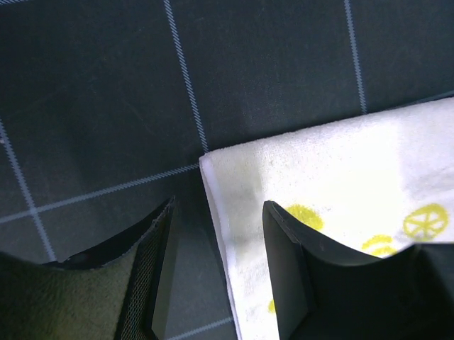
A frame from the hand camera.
**Quick check: fingertips to the towel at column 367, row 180, along the approach axis, how far?
A) 29 mm
B) 59 mm**
A

**does the tool need to go right to center on the towel
A) Yes
B) No**
A

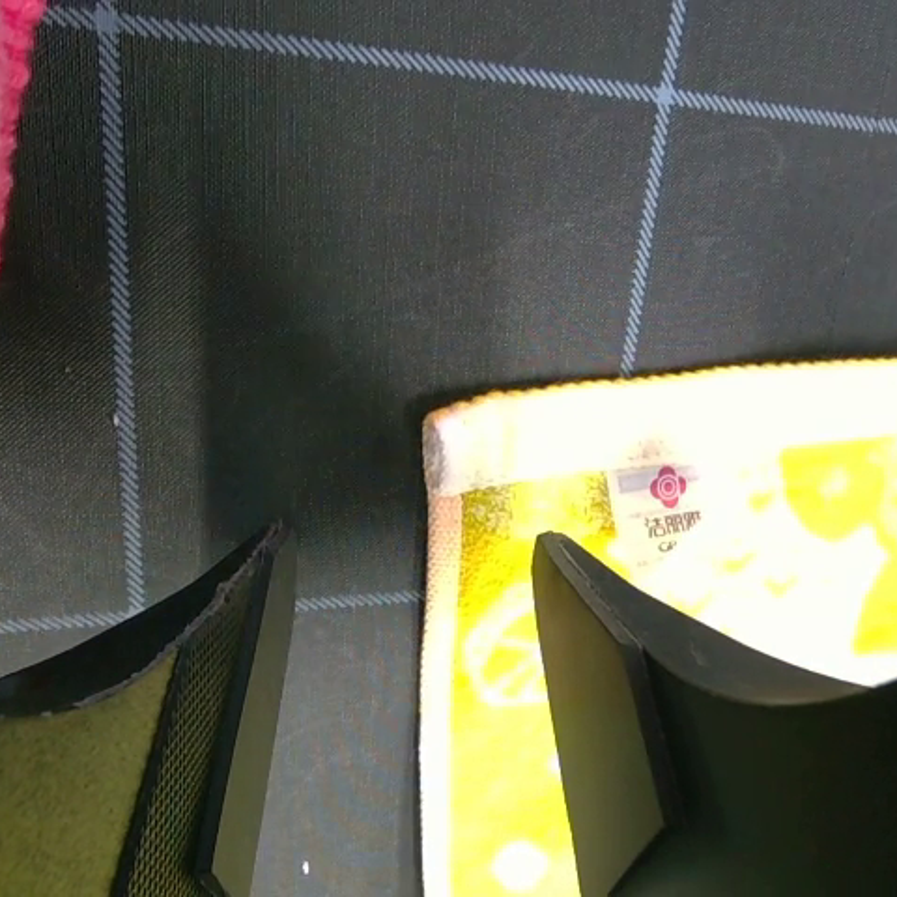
**Quick check: fingertips to the cloth at column 828, row 512, along the approach axis, how far?
A) 15 mm
B) 26 mm**
B

**does the tool need to go right to center on the cloth at column 828, row 512
A) Yes
B) No**
A

